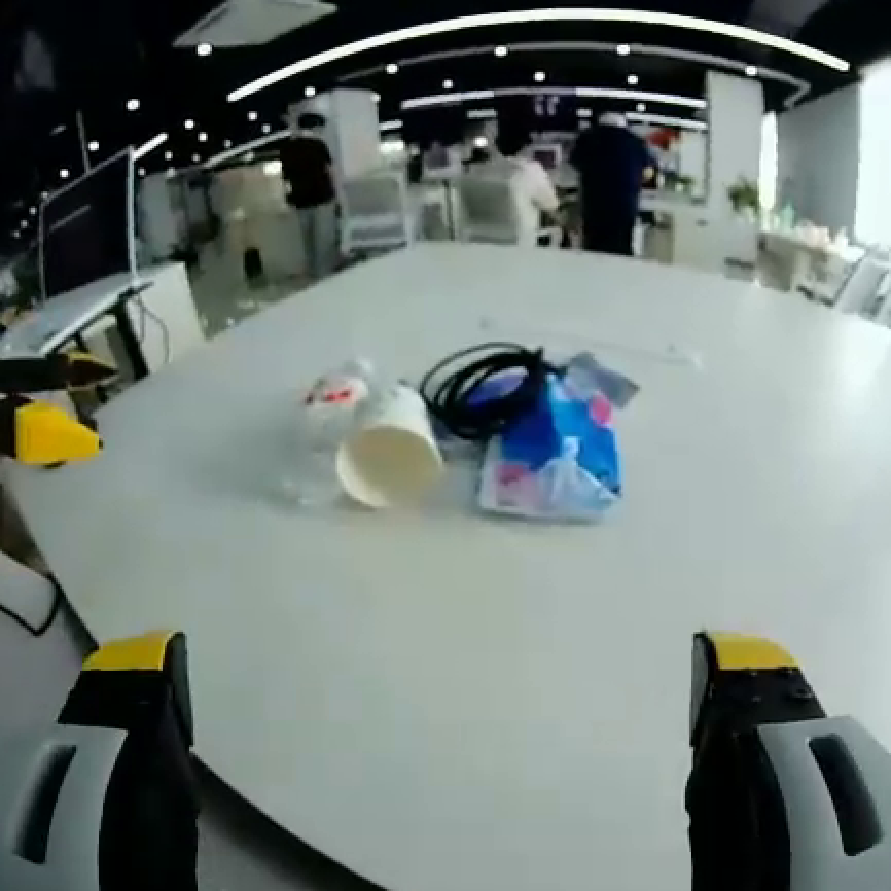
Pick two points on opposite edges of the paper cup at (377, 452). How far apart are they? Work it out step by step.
Actual span ≈ 6.8 cm
Edges: (338, 464), (433, 435)
Span in the image = sqrt((433 - 338)^2 + (464 - 435)^2) = 99 px
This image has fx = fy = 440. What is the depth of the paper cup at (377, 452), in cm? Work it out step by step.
Depth = focal length * actual span / span in the image = 440 * 6.8 / 99 = 30.2 cm
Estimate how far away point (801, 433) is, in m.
0.34
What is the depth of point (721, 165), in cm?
357.7
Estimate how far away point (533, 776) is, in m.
0.16
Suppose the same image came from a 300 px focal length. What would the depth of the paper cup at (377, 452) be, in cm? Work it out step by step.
Depth = focal length * actual span / span in the image = 300 * 6.8 / 99 = 20.6 cm
